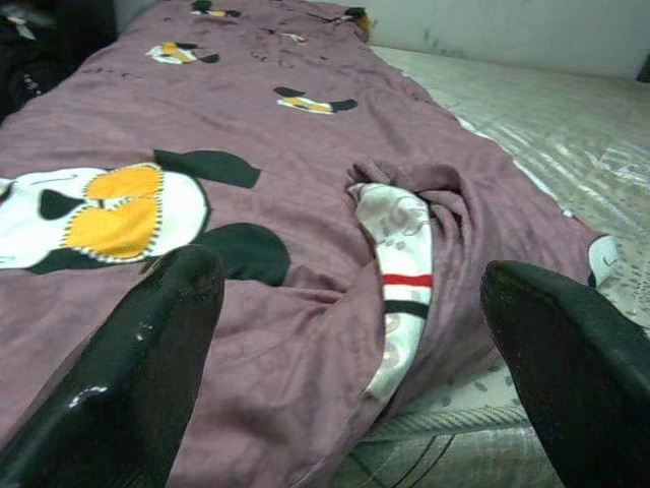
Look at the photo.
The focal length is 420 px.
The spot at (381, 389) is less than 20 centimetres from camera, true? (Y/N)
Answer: Y.
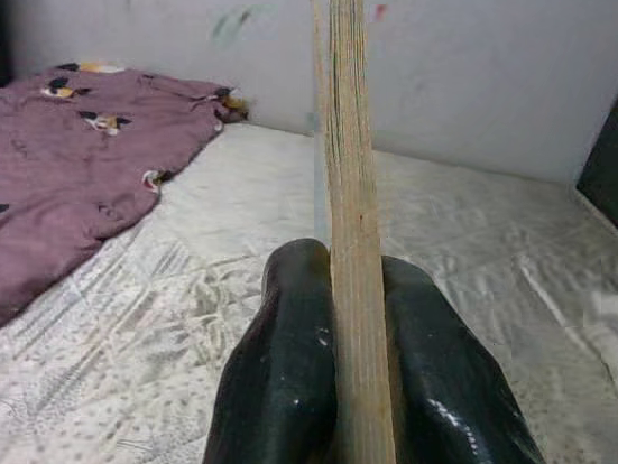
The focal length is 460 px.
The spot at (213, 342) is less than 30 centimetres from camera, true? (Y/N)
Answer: N.
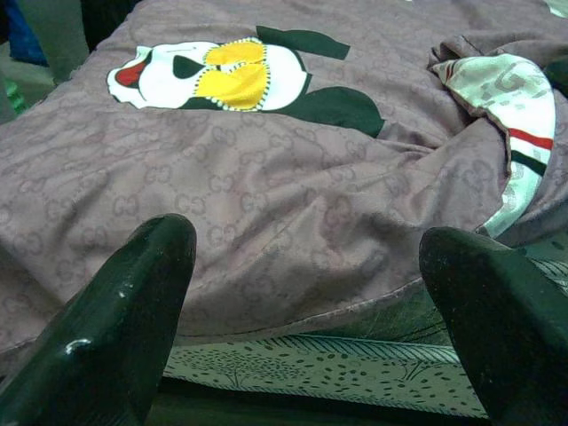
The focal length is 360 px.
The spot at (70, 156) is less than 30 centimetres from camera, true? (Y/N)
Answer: Y.
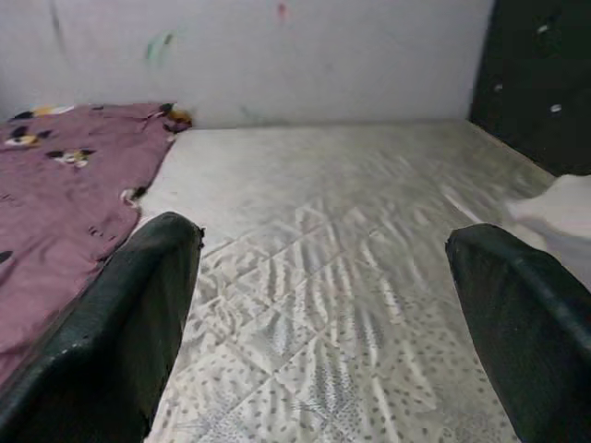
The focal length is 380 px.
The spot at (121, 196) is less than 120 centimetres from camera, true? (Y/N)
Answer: Y.
